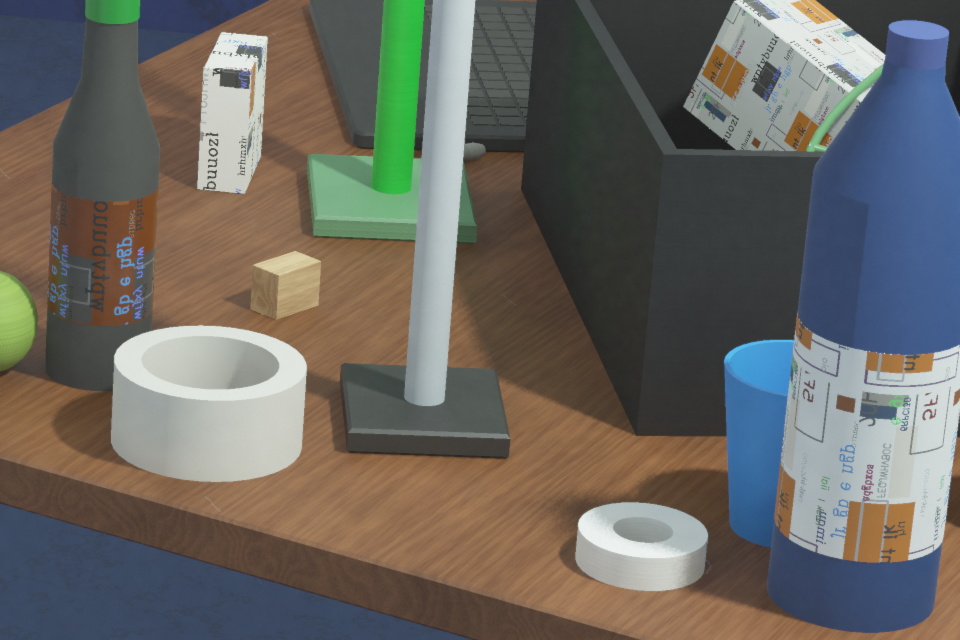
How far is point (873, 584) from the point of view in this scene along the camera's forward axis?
79.96 inches

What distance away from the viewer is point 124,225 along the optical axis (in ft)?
7.29

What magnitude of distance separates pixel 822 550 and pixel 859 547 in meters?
0.02

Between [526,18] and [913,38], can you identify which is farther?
[526,18]

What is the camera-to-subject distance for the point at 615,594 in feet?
6.76

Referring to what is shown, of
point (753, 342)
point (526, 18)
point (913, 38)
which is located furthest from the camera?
point (526, 18)

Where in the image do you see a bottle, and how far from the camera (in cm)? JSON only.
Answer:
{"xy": [875, 357], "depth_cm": 198.4}

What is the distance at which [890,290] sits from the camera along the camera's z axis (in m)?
1.97

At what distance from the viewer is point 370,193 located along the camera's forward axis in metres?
2.55

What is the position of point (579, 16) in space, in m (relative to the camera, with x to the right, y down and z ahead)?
(0.061, -0.186, 2.430)

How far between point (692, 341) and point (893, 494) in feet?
0.83

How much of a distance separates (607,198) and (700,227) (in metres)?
0.14

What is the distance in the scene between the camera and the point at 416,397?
7.327 ft

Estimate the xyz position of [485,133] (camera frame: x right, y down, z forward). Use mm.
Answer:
(4, -126, 2682)

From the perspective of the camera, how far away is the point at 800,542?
6.686ft

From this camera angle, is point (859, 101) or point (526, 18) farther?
point (526, 18)

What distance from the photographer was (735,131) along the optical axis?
2.49 meters

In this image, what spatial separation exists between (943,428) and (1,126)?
3594 mm
